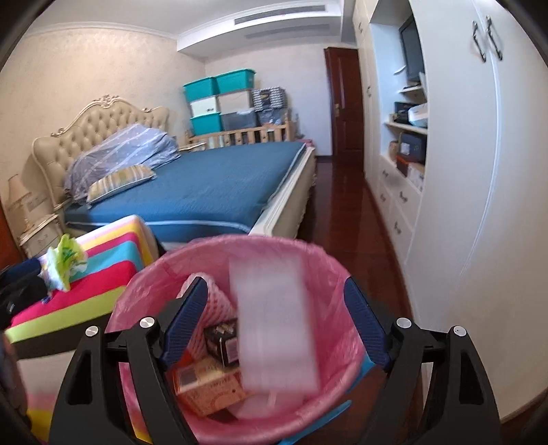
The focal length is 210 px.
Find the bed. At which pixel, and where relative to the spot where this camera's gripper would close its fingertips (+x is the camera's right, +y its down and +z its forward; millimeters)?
(212, 185), offset (-297, -230, 820)

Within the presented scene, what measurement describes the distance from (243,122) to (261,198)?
2.53 m

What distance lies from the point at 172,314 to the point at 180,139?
11.491 ft

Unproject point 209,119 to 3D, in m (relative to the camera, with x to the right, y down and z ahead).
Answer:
(-1.055, -1.701, 2.952)

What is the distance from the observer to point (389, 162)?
1.35 m

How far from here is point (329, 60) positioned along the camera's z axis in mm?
2577

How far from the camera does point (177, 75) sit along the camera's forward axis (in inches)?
101.44

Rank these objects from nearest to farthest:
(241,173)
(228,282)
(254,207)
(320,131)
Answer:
1. (228,282)
2. (254,207)
3. (241,173)
4. (320,131)

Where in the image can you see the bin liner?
(144, 291)

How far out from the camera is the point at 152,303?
0.606 feet

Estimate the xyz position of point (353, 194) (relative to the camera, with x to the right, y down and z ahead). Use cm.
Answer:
(84.9, -35.3, 220.5)

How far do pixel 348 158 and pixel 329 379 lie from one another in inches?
144.04

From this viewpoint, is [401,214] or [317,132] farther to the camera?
[317,132]

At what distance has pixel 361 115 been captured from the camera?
291.7 cm

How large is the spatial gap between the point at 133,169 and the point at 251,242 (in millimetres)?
1417

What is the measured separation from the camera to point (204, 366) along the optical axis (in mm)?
188

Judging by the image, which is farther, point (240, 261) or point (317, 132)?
point (317, 132)

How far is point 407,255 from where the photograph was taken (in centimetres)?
97.7

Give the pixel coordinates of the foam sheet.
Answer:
(274,318)

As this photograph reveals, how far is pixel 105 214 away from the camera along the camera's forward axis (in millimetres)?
925
